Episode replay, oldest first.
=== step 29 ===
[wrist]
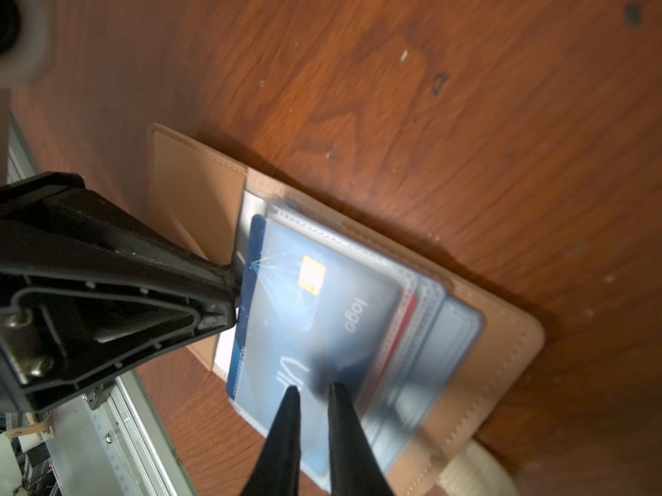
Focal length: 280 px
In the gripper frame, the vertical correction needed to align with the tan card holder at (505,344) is 33 mm up.
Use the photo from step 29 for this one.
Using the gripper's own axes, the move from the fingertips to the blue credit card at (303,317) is 4 mm to the left, 18 mm up and 18 mm forward.
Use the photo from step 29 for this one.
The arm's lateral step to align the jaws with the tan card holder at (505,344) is 49 mm to the right.
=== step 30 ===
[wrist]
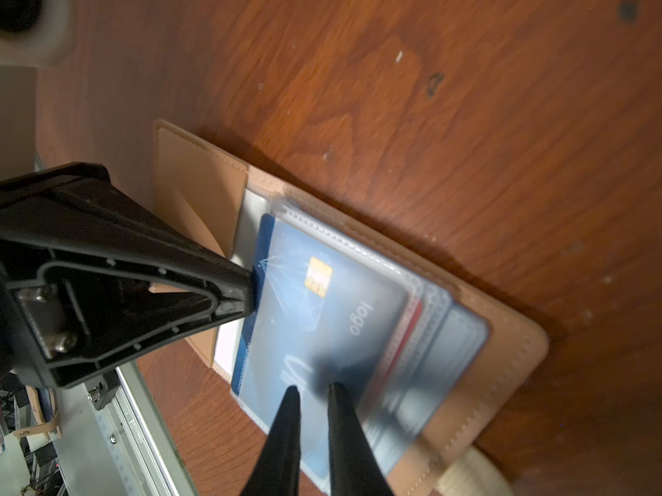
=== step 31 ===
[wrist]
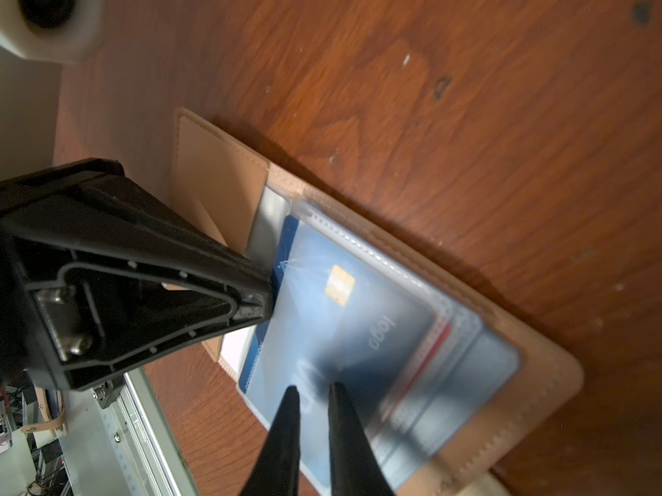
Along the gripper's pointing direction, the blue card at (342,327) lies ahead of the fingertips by 14 mm.
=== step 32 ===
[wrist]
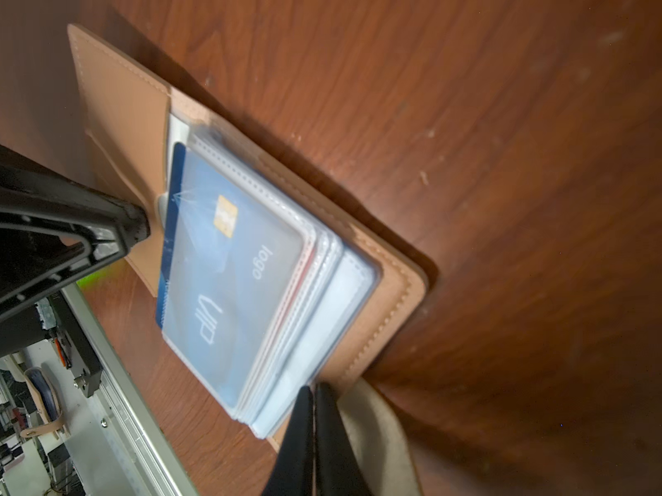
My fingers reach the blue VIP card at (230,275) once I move 29 mm to the left, 33 mm up and 22 mm forward.
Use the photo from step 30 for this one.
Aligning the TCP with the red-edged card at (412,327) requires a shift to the right.
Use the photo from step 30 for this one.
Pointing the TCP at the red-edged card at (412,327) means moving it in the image up.
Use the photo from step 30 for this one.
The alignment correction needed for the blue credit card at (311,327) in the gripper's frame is 1 mm to the left and 13 mm up.
